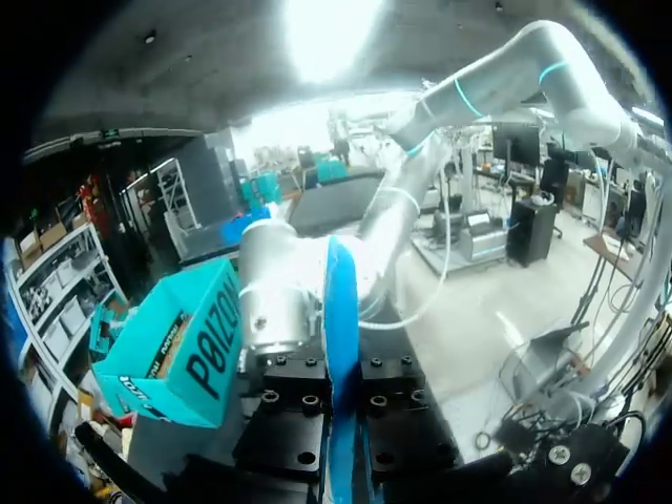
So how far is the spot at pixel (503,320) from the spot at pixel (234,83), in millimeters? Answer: Somewhere around 5501 millimeters.
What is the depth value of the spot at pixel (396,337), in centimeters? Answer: Around 41.9 centimeters.
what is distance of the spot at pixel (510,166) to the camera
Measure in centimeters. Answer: Approximately 138.7 centimeters.
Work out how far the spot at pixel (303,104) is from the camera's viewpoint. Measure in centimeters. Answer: I'd estimate 423.9 centimeters.
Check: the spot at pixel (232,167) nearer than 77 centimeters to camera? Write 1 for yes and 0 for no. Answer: 0
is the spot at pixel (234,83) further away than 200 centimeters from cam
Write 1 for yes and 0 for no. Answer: 1
